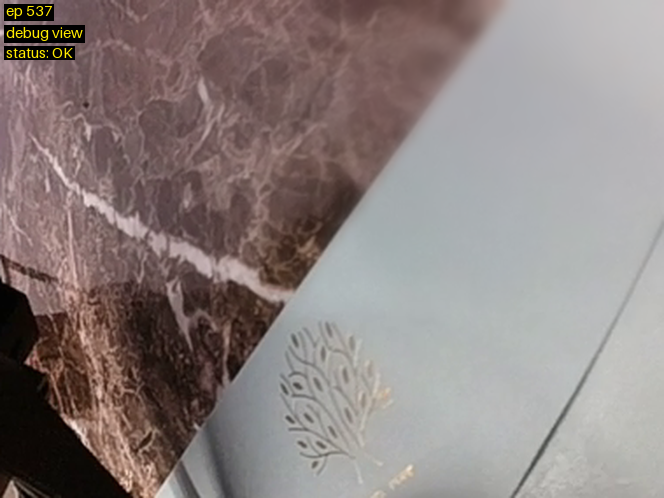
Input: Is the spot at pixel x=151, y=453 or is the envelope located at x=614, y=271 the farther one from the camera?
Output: spot at pixel x=151, y=453
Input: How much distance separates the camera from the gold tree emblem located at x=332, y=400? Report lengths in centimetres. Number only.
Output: 10.1
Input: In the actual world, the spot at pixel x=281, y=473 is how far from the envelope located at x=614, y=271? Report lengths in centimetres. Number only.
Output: 7.9
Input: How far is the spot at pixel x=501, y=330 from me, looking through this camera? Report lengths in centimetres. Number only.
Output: 7.6
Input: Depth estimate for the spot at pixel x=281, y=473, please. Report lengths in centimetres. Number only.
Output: 11.5
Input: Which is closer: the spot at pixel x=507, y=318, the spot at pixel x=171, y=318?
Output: spot at pixel x=507, y=318
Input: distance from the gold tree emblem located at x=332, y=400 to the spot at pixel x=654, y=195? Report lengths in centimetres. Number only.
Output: 6.3
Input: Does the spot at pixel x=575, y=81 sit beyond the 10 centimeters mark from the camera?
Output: No.
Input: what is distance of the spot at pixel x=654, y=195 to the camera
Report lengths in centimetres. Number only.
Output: 5.9
